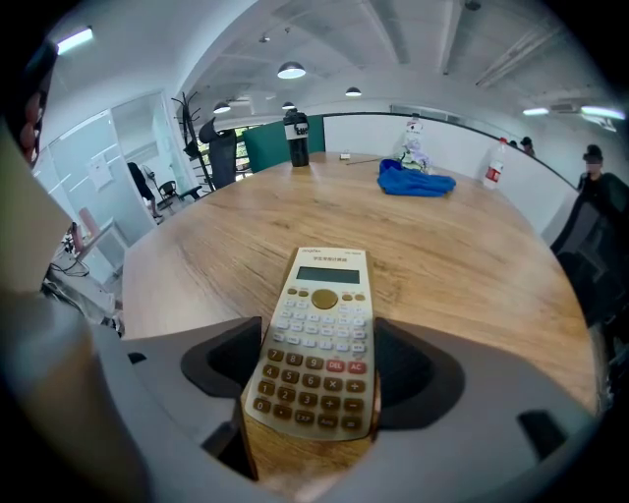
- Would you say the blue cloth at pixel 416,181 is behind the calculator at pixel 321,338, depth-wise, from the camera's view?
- yes
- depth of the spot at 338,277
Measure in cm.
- around 11.3 centimeters
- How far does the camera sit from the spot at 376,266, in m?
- around 0.153 meters
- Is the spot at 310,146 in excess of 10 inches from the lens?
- yes
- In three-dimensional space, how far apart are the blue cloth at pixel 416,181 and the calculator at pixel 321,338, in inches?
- around 15.6 inches
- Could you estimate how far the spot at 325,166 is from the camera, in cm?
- around 49.7 centimeters
